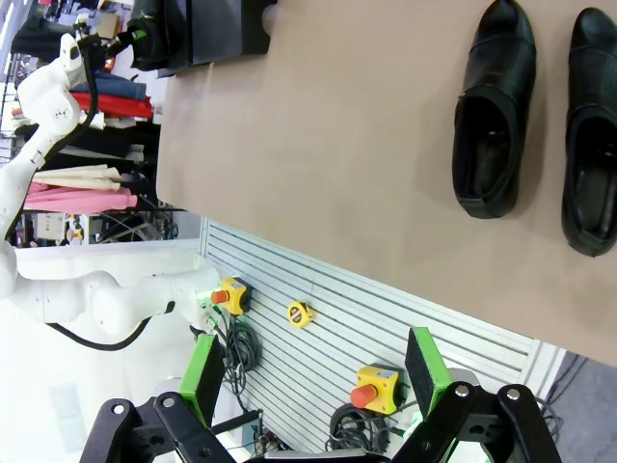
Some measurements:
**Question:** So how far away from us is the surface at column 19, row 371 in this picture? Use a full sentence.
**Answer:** The distance from the camera to the surface at column 19, row 371 is 136.9 cm.

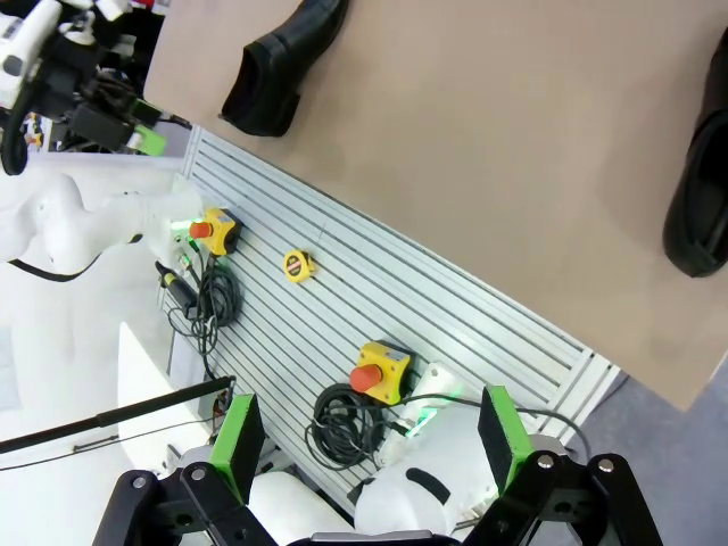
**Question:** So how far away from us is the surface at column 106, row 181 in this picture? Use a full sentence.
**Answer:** The distance from the camera to the surface at column 106, row 181 is 167.5 cm.

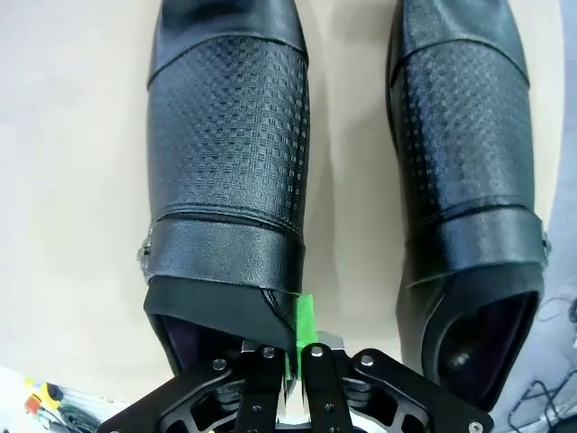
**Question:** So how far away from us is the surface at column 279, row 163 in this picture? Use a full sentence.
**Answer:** The distance from the camera to the surface at column 279, row 163 is 12.9 cm.

